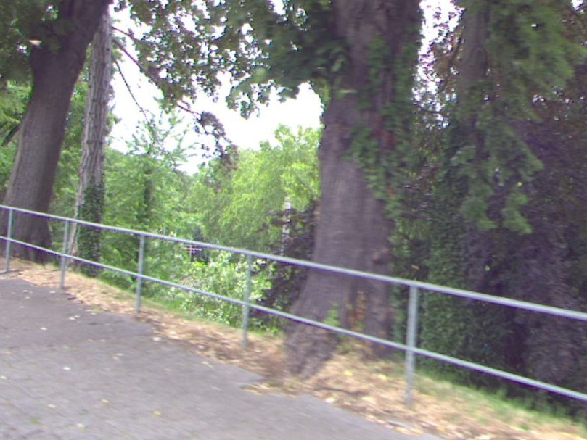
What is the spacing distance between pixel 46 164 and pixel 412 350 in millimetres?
7512

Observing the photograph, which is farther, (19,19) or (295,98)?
(19,19)

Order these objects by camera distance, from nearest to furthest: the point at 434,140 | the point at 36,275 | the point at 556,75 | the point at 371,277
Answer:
the point at 371,277
the point at 556,75
the point at 36,275
the point at 434,140

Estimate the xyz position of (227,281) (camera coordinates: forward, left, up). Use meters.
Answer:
(26.31, 2.27, -2.14)

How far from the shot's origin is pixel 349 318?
19.3 feet

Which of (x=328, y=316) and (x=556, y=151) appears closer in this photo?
(x=328, y=316)

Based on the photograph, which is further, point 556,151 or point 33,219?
point 33,219

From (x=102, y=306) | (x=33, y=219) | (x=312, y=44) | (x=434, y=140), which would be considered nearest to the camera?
(x=312, y=44)

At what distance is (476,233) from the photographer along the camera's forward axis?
991 cm

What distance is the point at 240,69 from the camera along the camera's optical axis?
15.5 metres

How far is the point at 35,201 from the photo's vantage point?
12.3 m

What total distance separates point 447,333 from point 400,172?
547 centimetres

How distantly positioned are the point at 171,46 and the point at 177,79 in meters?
0.77

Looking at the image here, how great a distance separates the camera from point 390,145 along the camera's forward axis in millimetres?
6040

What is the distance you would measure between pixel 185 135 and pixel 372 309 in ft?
102

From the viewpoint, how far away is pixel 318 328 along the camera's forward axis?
5.86m

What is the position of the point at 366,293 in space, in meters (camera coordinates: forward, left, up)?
(5.91, -0.61, -0.59)

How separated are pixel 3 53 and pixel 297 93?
27.7 feet

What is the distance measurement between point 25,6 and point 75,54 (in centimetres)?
98

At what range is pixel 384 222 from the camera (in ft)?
19.8

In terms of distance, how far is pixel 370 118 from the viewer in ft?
19.7

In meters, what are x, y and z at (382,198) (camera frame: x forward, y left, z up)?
(5.98, -0.76, 0.17)

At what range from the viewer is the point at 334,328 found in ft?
19.0
